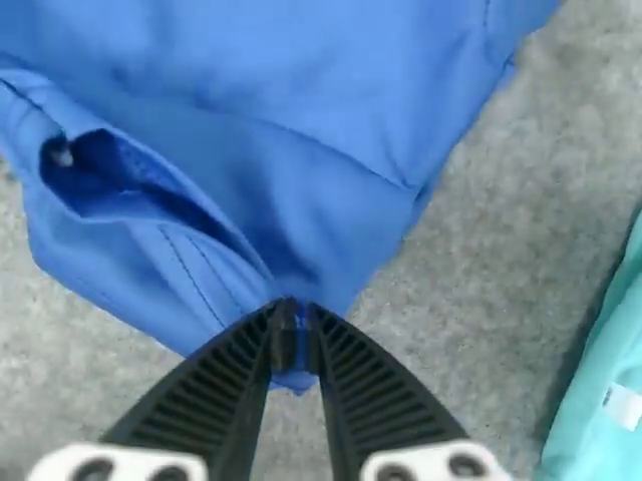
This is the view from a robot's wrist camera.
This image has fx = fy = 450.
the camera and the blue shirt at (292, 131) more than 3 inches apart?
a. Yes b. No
a
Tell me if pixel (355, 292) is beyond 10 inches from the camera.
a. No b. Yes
a
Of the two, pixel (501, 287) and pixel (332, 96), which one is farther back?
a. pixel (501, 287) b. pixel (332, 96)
a
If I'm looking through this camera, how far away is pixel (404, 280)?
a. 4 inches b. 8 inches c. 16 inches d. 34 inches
b
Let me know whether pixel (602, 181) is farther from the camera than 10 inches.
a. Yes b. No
b
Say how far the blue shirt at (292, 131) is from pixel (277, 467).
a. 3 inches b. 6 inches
b
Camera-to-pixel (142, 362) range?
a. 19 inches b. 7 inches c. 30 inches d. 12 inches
b
